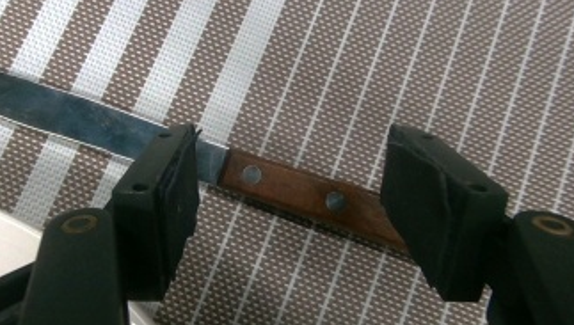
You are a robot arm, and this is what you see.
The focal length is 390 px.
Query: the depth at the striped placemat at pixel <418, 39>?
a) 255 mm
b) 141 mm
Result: b)
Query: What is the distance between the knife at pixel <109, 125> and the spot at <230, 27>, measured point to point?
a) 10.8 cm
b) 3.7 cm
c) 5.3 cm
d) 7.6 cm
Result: c)
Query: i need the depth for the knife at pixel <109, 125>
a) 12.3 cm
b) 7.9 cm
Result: a)
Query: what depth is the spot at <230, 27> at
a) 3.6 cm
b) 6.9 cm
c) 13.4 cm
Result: c)
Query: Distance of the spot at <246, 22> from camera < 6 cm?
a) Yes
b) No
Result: b)
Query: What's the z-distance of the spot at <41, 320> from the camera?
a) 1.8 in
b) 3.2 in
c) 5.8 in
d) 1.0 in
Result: a)
